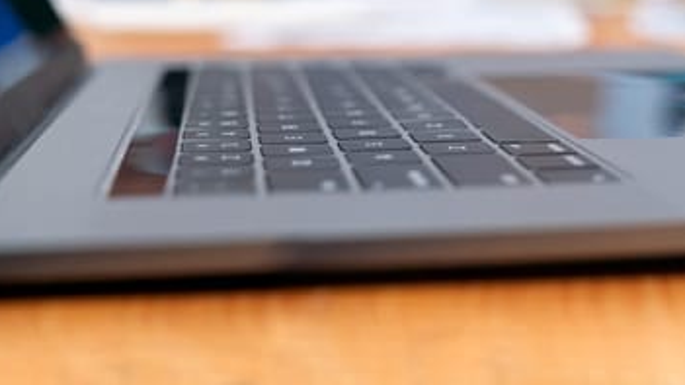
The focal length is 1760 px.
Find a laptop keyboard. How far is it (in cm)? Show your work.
Position in the image: (360, 135)
Opposite edges: (184, 128), (613, 174)
Size in the image = √((613 − 184)² + (174 − 128)²) = 431 px
Actual size ≈ 10.4 cm
Distance from the camera = focal length × actual size / size in the image = 1760 × 10.4 / 431 = 42.5 cm
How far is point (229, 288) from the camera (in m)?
0.368
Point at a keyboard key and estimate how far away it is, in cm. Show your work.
Position in the image: (488, 114)
Opposite edges: (428, 83), (547, 141)
Size in the image = √((547 − 428)² + (141 − 83)²) = 132 px
Actual size ≈ 3.4 cm
Distance from the camera = focal length × actual size / size in the image = 1760 × 3.4 / 132 = 45.3 cm
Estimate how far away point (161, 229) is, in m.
0.363
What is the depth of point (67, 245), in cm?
35.9
